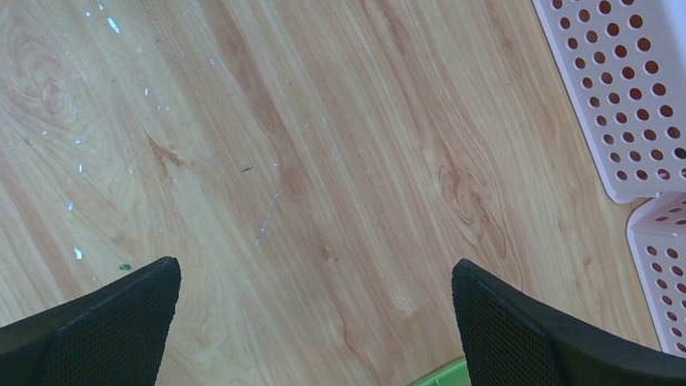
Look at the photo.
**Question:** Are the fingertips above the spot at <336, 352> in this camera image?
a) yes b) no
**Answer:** a

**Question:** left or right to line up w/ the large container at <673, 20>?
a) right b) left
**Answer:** a

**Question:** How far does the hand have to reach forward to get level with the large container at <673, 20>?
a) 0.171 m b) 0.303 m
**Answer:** a

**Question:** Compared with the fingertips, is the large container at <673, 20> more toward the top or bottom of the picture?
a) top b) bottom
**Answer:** a

